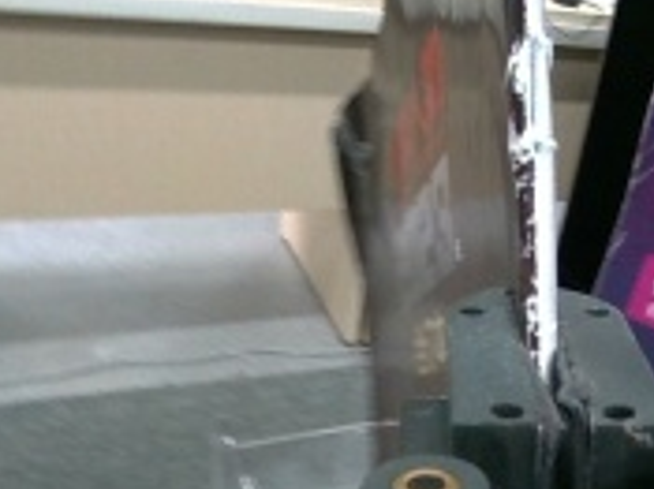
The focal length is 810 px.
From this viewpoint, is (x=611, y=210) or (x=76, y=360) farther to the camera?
(x=76, y=360)

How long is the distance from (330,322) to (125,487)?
0.651 metres

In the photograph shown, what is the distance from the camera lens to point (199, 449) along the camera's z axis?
148.4 cm

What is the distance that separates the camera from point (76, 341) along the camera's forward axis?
177.0cm

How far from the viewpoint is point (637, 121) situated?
137.1 cm

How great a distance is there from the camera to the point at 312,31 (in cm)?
145.2

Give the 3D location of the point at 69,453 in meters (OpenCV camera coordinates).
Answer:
(-0.434, 0.362, 1.457)

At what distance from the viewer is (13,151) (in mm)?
1416

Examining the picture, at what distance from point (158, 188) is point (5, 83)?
0.950ft

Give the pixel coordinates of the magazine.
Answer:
[465,169]

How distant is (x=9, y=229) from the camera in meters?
2.184

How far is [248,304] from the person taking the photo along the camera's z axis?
6.426ft

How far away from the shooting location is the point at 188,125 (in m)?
1.474

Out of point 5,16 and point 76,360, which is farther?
point 76,360

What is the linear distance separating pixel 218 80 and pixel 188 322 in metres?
0.627

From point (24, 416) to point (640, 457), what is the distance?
1.594m

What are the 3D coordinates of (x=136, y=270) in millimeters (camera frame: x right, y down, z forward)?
(-450, 68, 2068)

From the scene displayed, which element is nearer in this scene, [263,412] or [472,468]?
[472,468]
